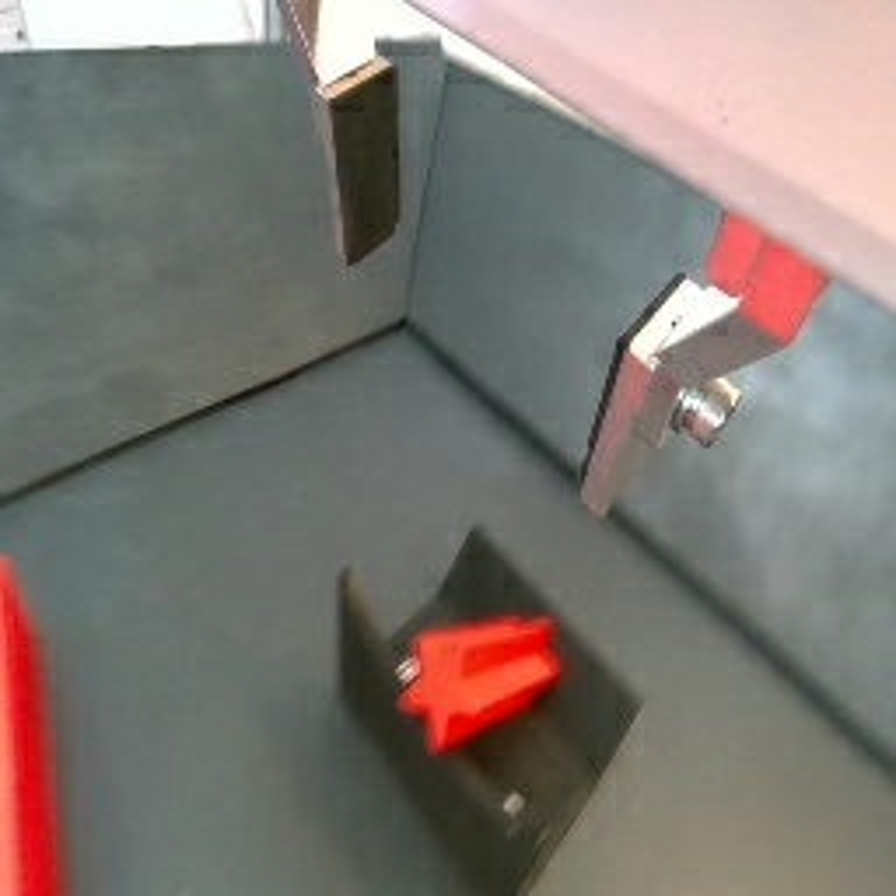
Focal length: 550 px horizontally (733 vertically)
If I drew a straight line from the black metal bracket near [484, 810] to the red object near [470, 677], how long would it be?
0.038 m
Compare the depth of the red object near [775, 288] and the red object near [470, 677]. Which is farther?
The red object near [470, 677]
